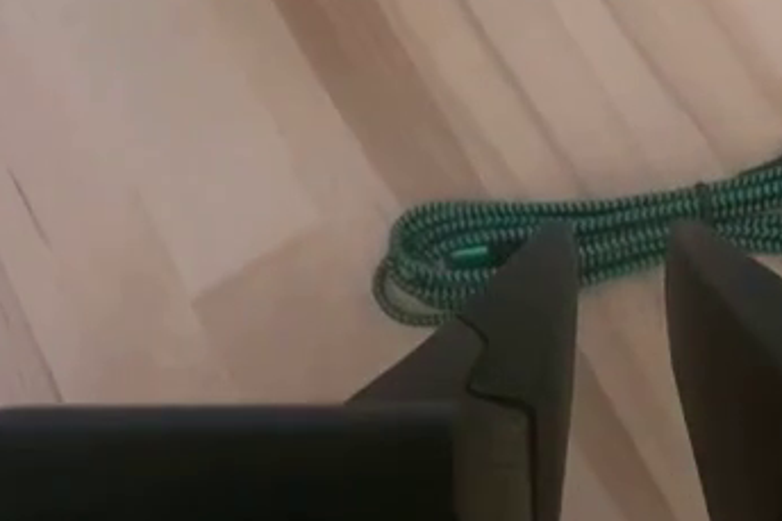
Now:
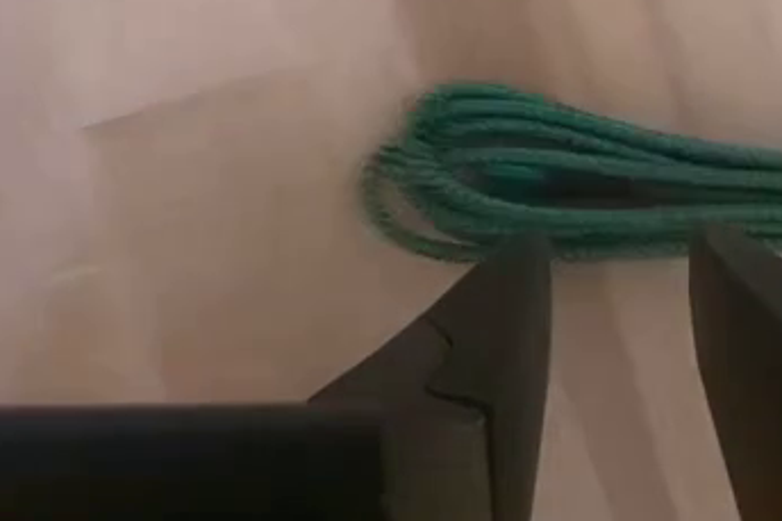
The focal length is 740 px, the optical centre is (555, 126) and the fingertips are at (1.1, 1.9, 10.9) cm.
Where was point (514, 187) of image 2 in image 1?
[474, 263]
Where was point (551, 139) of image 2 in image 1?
[491, 225]
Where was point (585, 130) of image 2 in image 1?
[514, 214]
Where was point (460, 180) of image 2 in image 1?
[436, 267]
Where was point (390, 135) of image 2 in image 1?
[387, 250]
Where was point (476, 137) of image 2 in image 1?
[442, 236]
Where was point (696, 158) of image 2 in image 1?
[592, 212]
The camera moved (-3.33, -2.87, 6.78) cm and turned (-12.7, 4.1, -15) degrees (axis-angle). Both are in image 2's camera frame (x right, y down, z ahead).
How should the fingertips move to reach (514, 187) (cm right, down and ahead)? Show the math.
Match in image 1: (474, 263)
Lens distortion: small
Corrected for the turn = (474, 263) rotated by (12.7, -4.1, 15) degrees = (410, 67)
Shift in y = 67 − 187 = -120 px
Pixels from centre = 67 − 126 = -59 px
Depth = (focal length × move down − pixels from centre × move ahead) ÷ shift = (740 × (-2.87) − (-59) × 6.78) ÷ (-120) = (-2123.8 − (-400.02)) ÷ (-120) = -1723.78 ÷ (-120) = 14.4 cm
Right of the camera = (x − centre x) × depth ÷ focal length = (514 − 555) × 14.4 ÷ 740 = -0.8 cm
Down from the camera = (y − centre y) × depth ÷ focal length = (187 − 126) × 14.4 ÷ 740 = 1.2 cm
From the fingertips = (right, down, depth) − fingertips = (-0.8, 1.2, 14.4) − (1.1, 1.9, 10.9) = (-1.9, -0.7, 3.5) cm
Would the fingertips close on that exact spot? no
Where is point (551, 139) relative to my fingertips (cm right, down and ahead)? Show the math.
Match in image 1: (491, 225)
Lens distortion: small
Corrected for the turn = (491, 225) rotated by (12.7, -4.1, 15) degrees = (436, 35)
Shift in x = 436 − 551 = -115 px
Pixels from centre = 436 − 555 = -119 px
Depth = (focal length × move right − pixels from centre × move ahead) ÷ shift = (740 × (-3.33) − (-119) × 6.78) ÷ (-115) = (-2464.2 − (-806.82)) ÷ (-115) = -1657.38 ÷ (-115) = 14.4 cm
Right of the camera = (x − centre x) × depth ÷ focal length = (551 − 555) × 14.4 ÷ 740 = -0.1 cm
Down from the camera = (y − centre y) × depth ÷ focal length = (139 − 126) × 14.4 ÷ 740 = 0.3 cm
From the fingertips = (right, down, depth) − fingertips = (-0.1, 0.3, 14.4) − (1.1, 1.9, 10.9) = (-1.2, -1.6, 3.5) cm
Would the fingertips close on that exact spot? no
